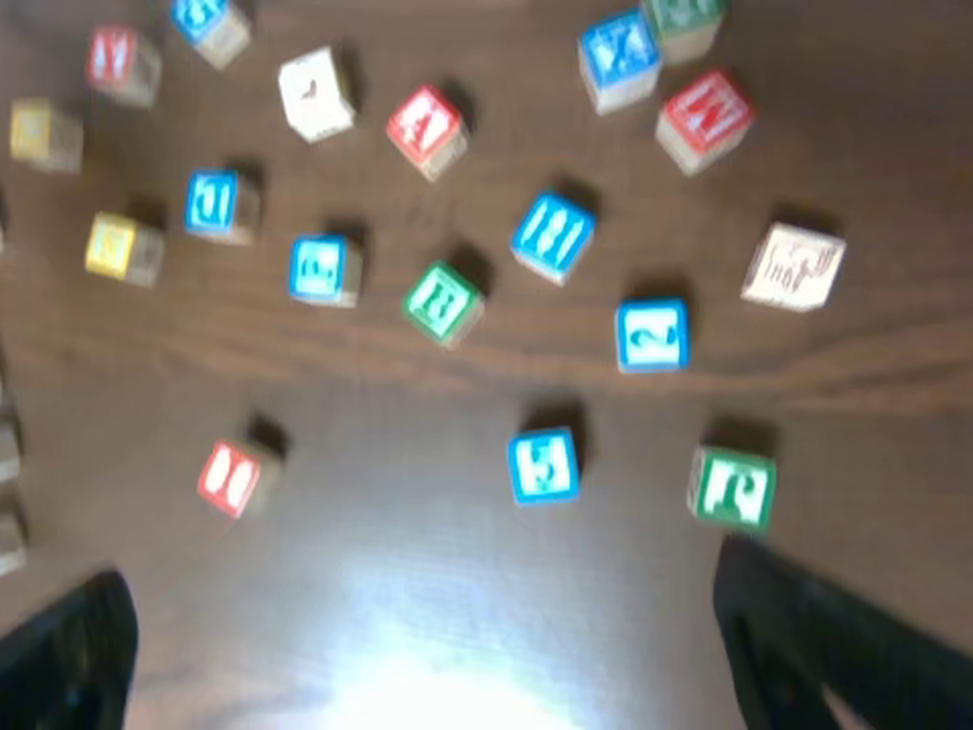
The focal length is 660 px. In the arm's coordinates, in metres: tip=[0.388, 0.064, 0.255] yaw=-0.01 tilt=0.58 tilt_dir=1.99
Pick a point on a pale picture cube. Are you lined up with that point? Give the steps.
Pale picture cube: at (797, 260)
Going straight down, the gripper lands at: (532, 479)
Error right in the image: about 0.119 m
Error up in the image: about 0.100 m
Image right, in the arm's axes = (cos(yaw), sin(yaw)) = (cos(-0.01), sin(-0.01)) = (1.000, -0.010)
Image up, in the arm's axes = (-sin(yaw), cos(yaw)) = (0.010, 1.000)
Move = error right * image right + error up * image up = 0.119 * (1.000, -0.010) + 0.100 * (0.010, 1.000) = (0.120, 0.099) m
Goal = tip + move = (0.388, 0.064) + (0.120, 0.099) = (0.508, 0.163) m
Length of the move = sqrt(0.120^2 + 0.099^2) = 0.156 m
Lined up (within 0.02 m)? 0.156 >= 0.02, so no
